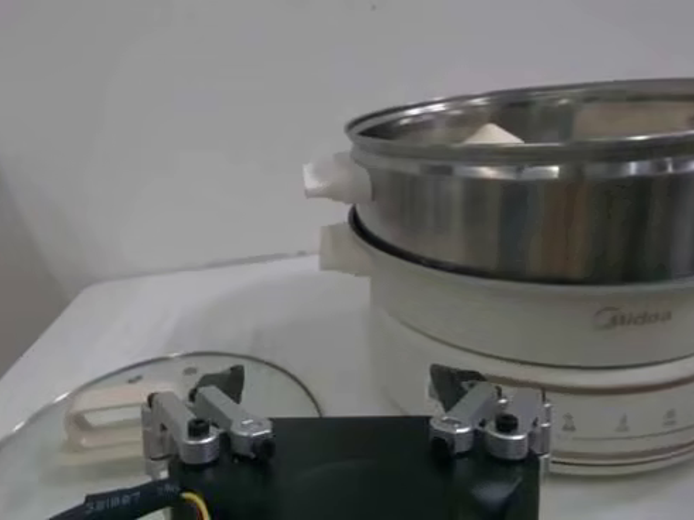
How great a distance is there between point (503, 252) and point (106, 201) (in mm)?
575

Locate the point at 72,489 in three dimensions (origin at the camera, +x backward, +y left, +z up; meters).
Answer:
(-0.320, 0.200, -0.167)

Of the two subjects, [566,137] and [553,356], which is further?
[566,137]

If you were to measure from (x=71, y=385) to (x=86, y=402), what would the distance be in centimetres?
16.0

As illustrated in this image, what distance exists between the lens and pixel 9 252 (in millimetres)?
642

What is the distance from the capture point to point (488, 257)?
10.31 inches

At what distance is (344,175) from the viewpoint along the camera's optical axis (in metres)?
0.316

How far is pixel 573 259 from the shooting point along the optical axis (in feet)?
0.803

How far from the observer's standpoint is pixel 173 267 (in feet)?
2.242

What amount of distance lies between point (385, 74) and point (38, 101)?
0.455 m

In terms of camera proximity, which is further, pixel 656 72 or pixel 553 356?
pixel 656 72

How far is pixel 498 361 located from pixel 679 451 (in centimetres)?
12.3

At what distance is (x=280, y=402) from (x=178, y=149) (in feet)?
1.296

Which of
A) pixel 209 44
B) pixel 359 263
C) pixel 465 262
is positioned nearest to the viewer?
pixel 465 262

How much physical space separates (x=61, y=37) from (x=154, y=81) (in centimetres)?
12.1

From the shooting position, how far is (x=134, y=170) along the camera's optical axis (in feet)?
2.048

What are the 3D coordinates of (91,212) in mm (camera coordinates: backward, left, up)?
(-638, 367, 68)

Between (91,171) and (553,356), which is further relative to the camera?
(91,171)

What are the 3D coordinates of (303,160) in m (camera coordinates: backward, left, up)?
(-0.647, 0.062, 0.139)

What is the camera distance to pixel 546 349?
27.5 cm

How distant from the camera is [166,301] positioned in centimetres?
59.5

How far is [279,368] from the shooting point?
437 millimetres

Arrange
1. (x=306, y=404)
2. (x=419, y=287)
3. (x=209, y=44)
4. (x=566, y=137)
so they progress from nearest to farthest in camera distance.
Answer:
1. (x=419, y=287)
2. (x=306, y=404)
3. (x=566, y=137)
4. (x=209, y=44)
